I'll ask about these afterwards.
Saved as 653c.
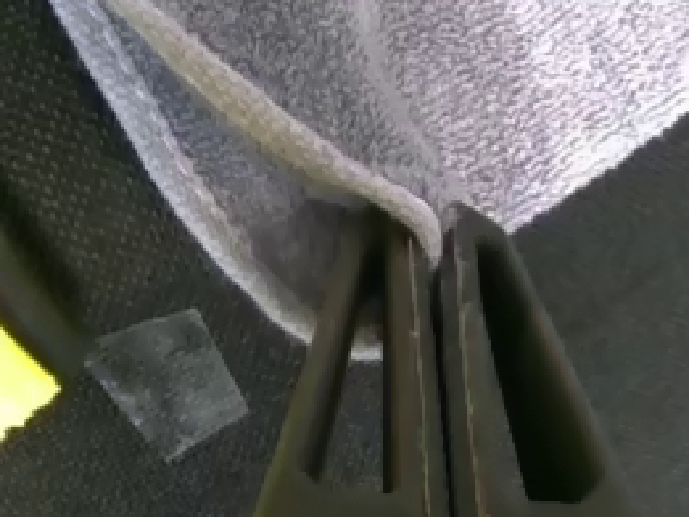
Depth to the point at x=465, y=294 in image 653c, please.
11.2 centimetres.
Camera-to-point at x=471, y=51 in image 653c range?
15.5 centimetres.
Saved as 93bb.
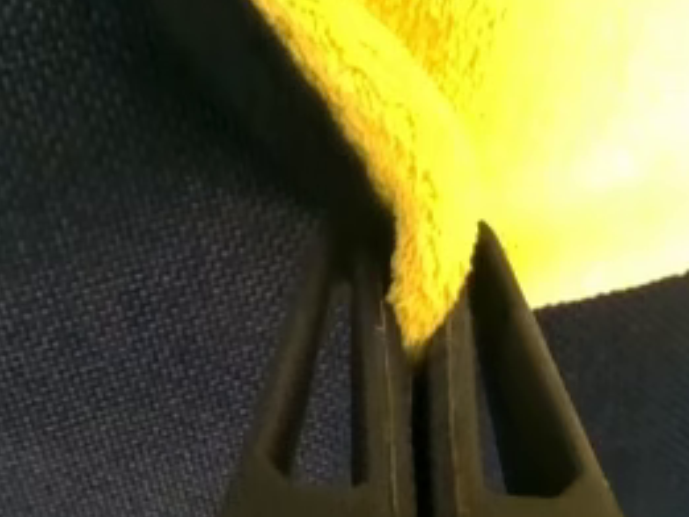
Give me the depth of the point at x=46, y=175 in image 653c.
12.3 centimetres.
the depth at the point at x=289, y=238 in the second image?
12.9 centimetres.
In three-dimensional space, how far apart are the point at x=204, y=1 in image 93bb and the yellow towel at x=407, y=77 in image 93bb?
2.8 centimetres.
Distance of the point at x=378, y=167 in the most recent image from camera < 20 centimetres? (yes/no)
Yes.
